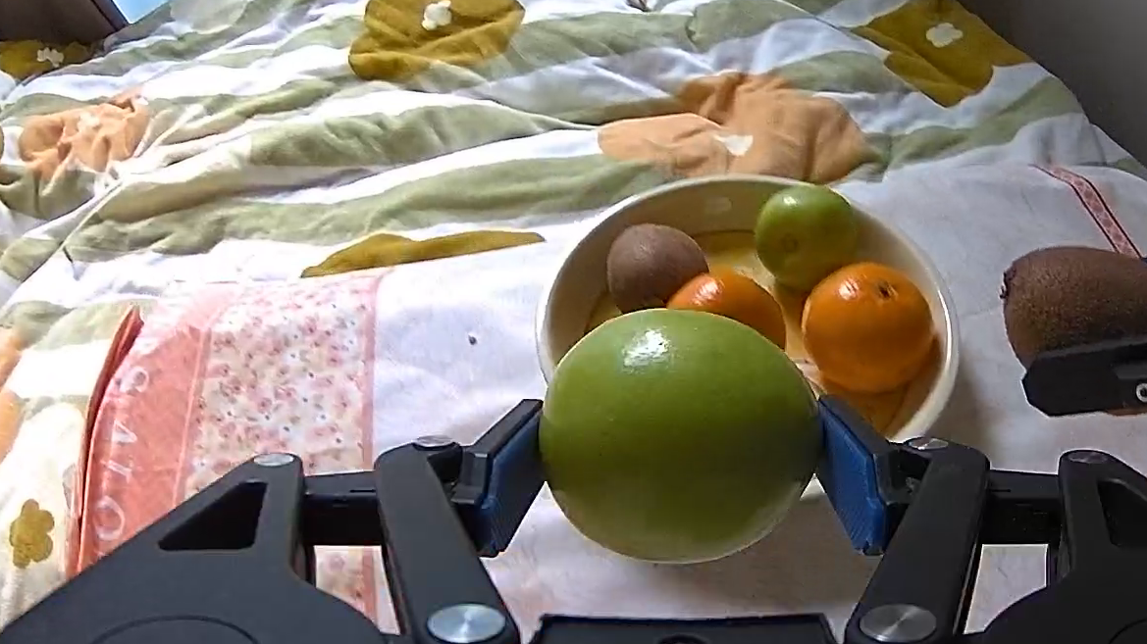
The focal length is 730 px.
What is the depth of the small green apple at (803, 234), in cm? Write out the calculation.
Actual span: about 5.5 cm
Endpoints: (762, 264), (849, 203)
Span in pixels = sqrt((849 - 762)^2 + (264 - 203)^2) = 106 px
Depth = focal length * actual span / span in pixels = 730 * 5.5 / 106 = 37.9 cm
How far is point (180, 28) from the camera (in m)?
1.058
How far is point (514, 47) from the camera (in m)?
0.887
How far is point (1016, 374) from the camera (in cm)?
35.6
